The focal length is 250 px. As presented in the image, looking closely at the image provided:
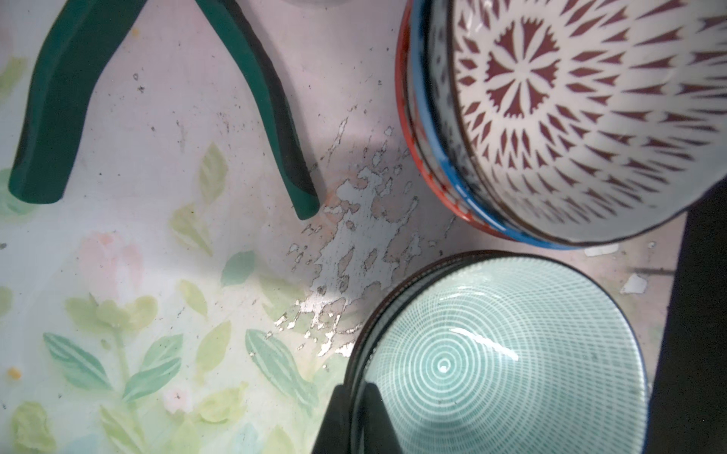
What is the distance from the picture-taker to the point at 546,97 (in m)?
0.109

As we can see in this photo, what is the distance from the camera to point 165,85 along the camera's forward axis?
142mm

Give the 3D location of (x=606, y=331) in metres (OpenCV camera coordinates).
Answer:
(0.102, 0.031, 0.102)

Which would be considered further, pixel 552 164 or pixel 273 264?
pixel 273 264

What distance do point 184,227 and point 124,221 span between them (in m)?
0.036

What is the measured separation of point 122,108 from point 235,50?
0.077 m

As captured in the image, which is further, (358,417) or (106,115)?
(106,115)

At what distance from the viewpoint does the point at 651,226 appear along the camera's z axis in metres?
0.082

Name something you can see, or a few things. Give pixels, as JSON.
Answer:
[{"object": "fine white rings", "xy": [500, 361]}]

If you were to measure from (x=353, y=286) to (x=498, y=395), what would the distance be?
9.5 cm

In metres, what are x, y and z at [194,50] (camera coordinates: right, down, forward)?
(-0.087, -0.102, 0.140)

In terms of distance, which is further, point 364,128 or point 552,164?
point 364,128

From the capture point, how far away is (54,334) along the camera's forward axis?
0.161 m

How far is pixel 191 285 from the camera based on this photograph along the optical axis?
0.518 feet

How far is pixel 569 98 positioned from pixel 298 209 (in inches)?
5.17

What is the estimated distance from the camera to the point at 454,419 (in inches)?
5.29

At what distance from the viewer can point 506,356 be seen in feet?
0.437

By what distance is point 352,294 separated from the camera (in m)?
0.160
